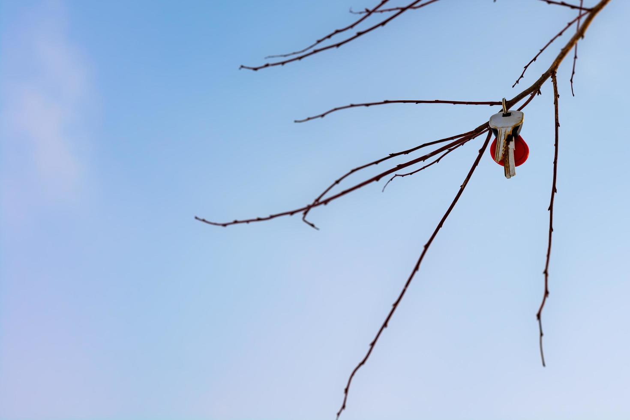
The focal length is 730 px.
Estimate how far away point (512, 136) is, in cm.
69.2
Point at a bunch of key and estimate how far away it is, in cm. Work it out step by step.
Pixel: (506, 136)
Edges: (505, 98), (506, 178)
Size in pixels = √((506 − 505)² + (178 − 98)²) = 80 px
Physical size ≈ 7.5 cm
Distance from the camera = focal length × physical size ÷ size in pixels = 730 × 7.5 ÷ 80 = 68.4 cm
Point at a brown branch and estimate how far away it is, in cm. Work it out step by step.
Pixel: (551, 211)
Edges: (544, 365), (553, 73)
Size in pixels = √((553 − 544)² + (365 − 73)²) = 292 px
Physical size ≈ 25.7 cm
Distance from the camera = focal length × physical size ÷ size in pixels = 730 × 25.7 ÷ 292 = 64.2 cm
